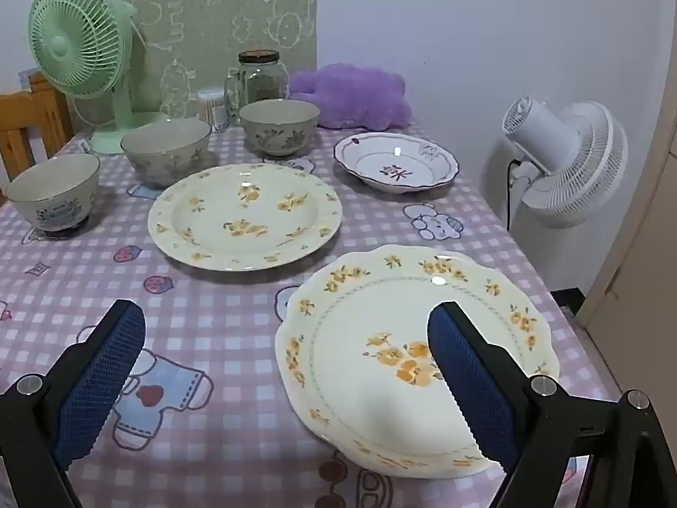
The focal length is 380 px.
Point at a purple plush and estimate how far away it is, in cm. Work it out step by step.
Position in the image: (351, 96)
Edge pixels: (291, 94), (404, 99)
Size in the image = √((404 - 291)² + (99 - 94)²) = 113 px
Actual size ≈ 21.3 cm
Distance = focal length · actual size / size in the image = 380 · 21.3 / 113 = 71.6 cm
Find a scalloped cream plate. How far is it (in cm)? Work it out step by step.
Position in the image: (255, 216)
Edge pixels: (149, 217), (341, 217)
Size in the image = 341 - 149 = 192 px
Actual size ≈ 20.3 cm
Distance = focal length · actual size / size in the image = 380 · 20.3 / 192 = 40.2 cm
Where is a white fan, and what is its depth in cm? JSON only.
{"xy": [574, 149], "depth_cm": 58.7}
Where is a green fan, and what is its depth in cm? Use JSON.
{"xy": [80, 26], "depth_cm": 46.1}
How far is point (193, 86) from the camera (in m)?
0.744
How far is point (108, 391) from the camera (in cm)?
7.9
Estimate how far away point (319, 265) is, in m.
0.371
